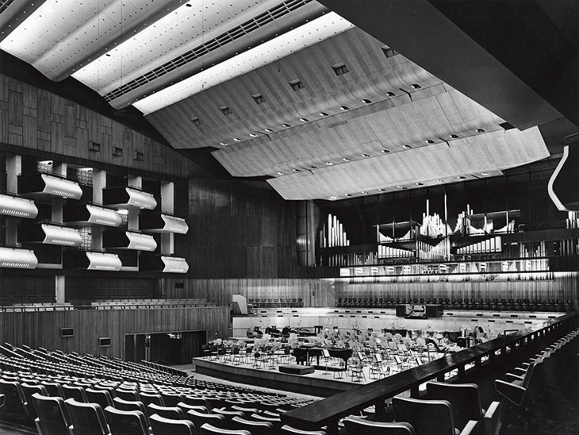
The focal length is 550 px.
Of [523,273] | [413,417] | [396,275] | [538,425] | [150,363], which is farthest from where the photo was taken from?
[396,275]

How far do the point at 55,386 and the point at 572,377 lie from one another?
6510 millimetres

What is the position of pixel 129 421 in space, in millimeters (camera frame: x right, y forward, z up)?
(-1081, 3699, -1381)

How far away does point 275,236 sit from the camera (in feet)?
79.1

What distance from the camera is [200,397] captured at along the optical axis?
6.07 m

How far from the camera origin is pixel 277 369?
14336mm

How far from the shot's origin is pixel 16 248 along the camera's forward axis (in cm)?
1545

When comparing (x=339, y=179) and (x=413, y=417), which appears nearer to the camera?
(x=413, y=417)

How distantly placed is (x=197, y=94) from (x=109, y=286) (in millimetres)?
7676

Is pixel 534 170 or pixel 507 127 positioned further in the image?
pixel 534 170

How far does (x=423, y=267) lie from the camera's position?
22.0m

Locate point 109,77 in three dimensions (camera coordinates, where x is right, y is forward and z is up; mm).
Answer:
(-5644, 17188, 4398)

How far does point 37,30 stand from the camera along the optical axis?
47.8ft

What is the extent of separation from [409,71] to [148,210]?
1169cm

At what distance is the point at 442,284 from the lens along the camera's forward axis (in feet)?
71.8

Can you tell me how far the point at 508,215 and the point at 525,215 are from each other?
0.59 m

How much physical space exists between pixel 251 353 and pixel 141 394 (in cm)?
1264

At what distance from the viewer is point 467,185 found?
21.4 m

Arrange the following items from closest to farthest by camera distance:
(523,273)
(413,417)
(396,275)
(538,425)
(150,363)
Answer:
(413,417) → (538,425) → (150,363) → (523,273) → (396,275)

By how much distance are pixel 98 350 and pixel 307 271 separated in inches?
412

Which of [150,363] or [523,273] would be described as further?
[523,273]

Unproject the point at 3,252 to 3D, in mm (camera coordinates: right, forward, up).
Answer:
(-7860, 15039, -948)

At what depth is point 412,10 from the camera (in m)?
2.76
